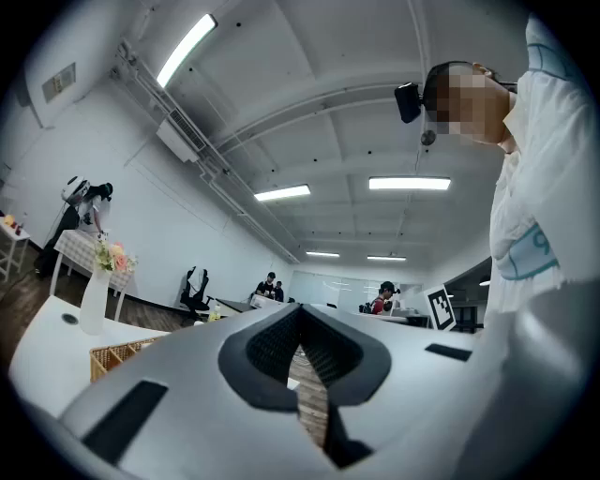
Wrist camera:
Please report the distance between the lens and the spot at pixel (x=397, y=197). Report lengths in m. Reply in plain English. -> It's 2.85 meters away.
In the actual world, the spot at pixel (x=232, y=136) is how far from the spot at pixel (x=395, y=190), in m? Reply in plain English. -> I get 3.46 meters.
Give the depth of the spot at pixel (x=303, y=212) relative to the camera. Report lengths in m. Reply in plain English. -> Somewhere near 4.25 meters.
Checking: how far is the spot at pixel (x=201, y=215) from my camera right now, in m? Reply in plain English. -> The spot at pixel (x=201, y=215) sits about 2.75 meters away.
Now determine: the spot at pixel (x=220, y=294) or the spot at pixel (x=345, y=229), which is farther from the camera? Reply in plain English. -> Probably the spot at pixel (x=345, y=229).
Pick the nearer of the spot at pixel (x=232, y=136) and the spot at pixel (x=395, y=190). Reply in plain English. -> It looks like the spot at pixel (x=232, y=136) is nearer.
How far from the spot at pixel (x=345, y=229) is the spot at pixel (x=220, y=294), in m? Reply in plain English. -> Estimated: 4.09 meters.
